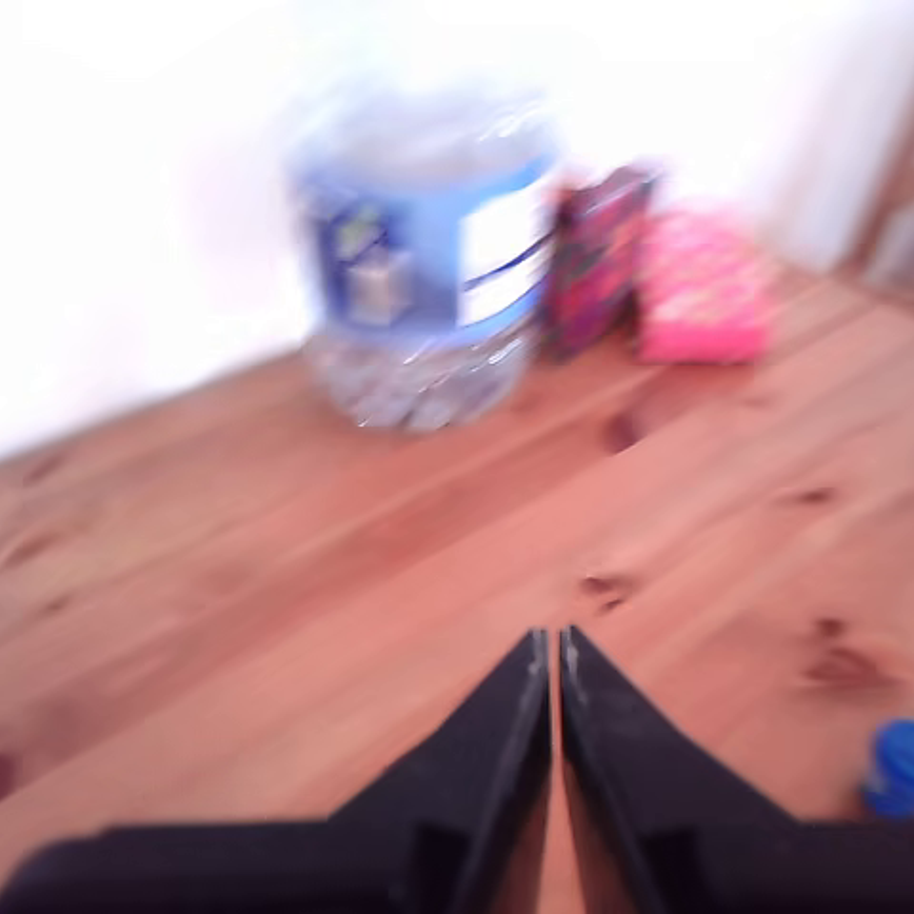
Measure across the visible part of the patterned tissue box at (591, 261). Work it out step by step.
Real size ≈ 13.5 cm
Edge pixels: (568, 357), (613, 170)
Size in the image = √((613 - 568)² + (357 - 170)²) = 192 px
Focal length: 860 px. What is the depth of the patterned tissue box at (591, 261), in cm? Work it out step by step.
Distance from the camera = focal length · real size / size in the image = 860 · 13.5 / 192 = 60.5 cm
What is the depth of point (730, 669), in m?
0.451
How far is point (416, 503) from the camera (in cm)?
53.4
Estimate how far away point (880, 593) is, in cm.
49.5
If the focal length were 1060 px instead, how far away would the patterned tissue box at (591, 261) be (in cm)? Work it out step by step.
Distance from the camera = focal length · real size / size in the image = 1060 · 13.5 / 192 = 74.5 cm
